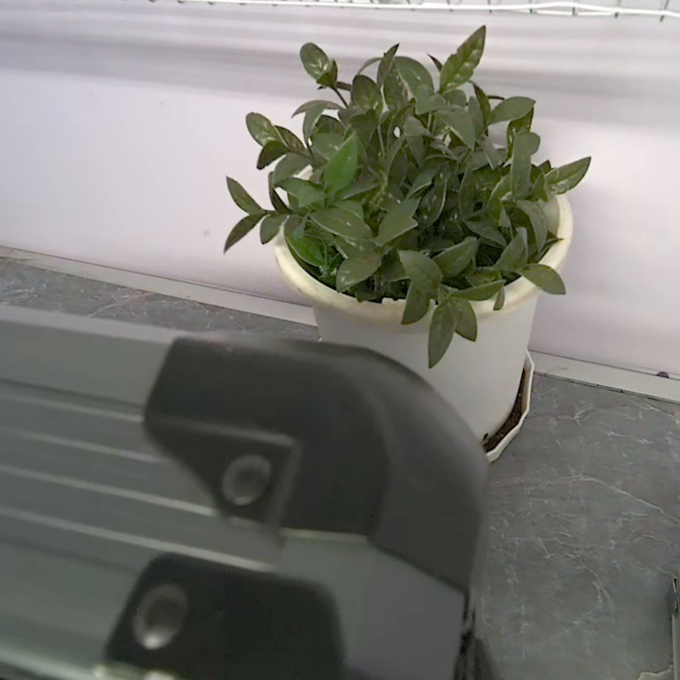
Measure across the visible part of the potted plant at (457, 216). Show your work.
Actual size: about 14.3 cm
Opposite edges: (294, 115), (562, 282)
Size in pixels = sqrt((562 - 294)^2 + (282 - 115)^2) = 316 px
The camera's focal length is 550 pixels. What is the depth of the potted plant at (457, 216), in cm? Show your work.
Depth = focal length * actual size / size in pixels = 550 * 14.3 / 316 = 24.9 cm
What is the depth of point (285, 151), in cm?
25.3
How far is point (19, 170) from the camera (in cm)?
49.7
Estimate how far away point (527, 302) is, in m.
0.267
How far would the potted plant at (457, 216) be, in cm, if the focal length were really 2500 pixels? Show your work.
Depth = focal length * actual size / size in pixels = 2500 * 14.3 / 316 = 113.1 cm
